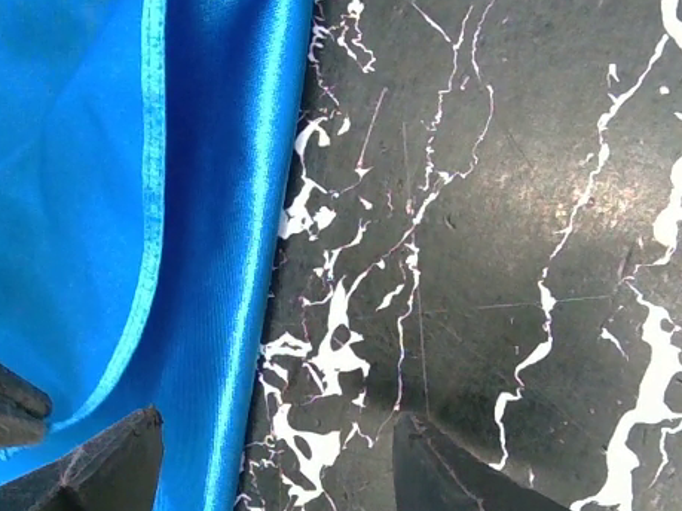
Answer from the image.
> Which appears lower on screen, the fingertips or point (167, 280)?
In the picture, the fingertips appear lower than point (167, 280).
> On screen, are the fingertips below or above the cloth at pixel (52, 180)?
In the picture, the fingertips are below the cloth at pixel (52, 180).
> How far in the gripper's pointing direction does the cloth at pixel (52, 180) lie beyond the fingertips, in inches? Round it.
The axial distance from the jaws to the cloth at pixel (52, 180) is 5 in.
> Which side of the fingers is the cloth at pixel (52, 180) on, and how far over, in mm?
The lateral move that lines the hand up with the cloth at pixel (52, 180) is 90 mm left.
